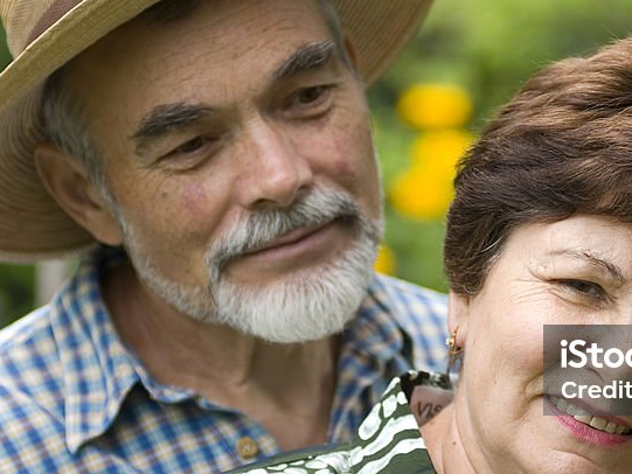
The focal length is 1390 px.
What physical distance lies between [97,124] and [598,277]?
1223 mm

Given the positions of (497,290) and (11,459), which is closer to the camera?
(497,290)

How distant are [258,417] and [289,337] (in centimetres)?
25

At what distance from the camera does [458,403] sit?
7.08ft

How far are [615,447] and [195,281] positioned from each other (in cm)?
109

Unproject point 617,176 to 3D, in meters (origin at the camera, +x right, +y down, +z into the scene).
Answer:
(0.42, -0.08, 1.91)

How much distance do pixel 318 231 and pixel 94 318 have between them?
505mm

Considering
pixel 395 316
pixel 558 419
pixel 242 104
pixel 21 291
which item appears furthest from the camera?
pixel 21 291

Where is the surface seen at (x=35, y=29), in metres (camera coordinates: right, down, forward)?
(-0.54, -0.40, 2.72)

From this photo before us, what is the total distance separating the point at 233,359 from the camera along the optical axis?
9.49ft

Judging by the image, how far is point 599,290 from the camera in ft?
6.26

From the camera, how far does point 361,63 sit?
11.4ft

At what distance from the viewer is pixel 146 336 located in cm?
298

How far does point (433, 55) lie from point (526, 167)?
15.5 ft

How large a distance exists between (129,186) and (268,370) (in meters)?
0.50

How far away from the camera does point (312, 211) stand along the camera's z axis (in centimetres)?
272

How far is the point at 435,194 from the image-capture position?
16.9ft

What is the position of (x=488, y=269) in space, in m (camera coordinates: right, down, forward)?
(0.26, 0.05, 2.05)

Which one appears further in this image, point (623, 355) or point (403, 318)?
point (403, 318)

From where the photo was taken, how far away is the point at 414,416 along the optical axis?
221 centimetres

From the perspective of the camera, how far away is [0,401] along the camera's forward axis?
2750 millimetres

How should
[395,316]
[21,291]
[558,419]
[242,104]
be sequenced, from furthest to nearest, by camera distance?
[21,291] → [395,316] → [242,104] → [558,419]

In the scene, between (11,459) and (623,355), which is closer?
(623,355)
